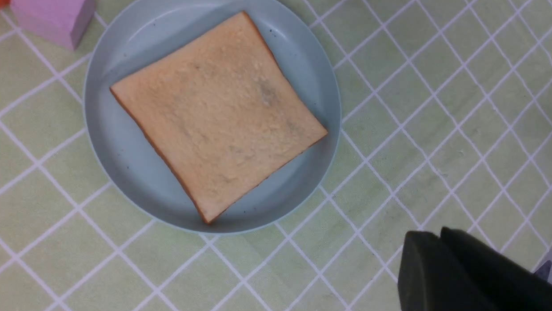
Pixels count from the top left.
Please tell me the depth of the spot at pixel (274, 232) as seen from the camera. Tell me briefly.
Roughly 31.8 centimeters.
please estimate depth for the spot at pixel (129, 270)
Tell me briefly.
The depth is 28.1 centimeters.
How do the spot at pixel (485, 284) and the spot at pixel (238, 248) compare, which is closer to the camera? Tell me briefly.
The spot at pixel (485, 284) is nearer.
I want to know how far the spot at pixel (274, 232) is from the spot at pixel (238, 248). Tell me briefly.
Around 3.1 centimeters, point to point.
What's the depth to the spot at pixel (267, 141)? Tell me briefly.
Maybe 30.8 centimeters.
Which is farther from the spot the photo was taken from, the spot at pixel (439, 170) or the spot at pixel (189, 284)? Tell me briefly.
The farther one is the spot at pixel (439, 170).
